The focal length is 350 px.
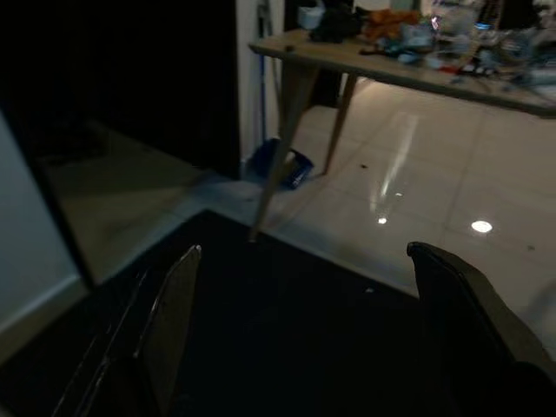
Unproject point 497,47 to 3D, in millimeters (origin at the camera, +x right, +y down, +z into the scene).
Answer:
(529, -372, 845)

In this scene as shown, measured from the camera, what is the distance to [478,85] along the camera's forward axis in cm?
73.3

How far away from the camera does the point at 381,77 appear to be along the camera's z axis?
809 mm

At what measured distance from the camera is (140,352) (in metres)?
0.061

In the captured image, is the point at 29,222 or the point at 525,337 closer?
the point at 525,337

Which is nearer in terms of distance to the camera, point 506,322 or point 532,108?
point 506,322

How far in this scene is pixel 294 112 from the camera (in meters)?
1.047

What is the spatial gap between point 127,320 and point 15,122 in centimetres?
92.8

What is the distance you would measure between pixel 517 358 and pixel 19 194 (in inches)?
40.02

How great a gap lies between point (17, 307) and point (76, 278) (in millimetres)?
152

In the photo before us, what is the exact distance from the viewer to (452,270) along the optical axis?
0.082 meters

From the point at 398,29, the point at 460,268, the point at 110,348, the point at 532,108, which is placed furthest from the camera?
the point at 398,29

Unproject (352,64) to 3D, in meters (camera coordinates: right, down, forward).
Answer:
(0.181, -0.330, 0.844)

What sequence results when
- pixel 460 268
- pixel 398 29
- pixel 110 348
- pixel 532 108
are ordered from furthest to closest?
pixel 398 29
pixel 532 108
pixel 460 268
pixel 110 348

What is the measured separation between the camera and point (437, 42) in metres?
0.897

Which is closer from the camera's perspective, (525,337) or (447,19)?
(525,337)

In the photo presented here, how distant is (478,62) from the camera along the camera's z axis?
0.843m

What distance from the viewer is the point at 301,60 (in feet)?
2.922

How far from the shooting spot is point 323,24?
97.7cm

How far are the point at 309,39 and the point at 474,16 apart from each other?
42.6 centimetres

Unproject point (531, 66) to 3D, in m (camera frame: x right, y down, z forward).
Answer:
(0.571, -0.305, 0.790)

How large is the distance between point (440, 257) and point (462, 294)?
17 mm

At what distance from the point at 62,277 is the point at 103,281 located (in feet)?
0.430
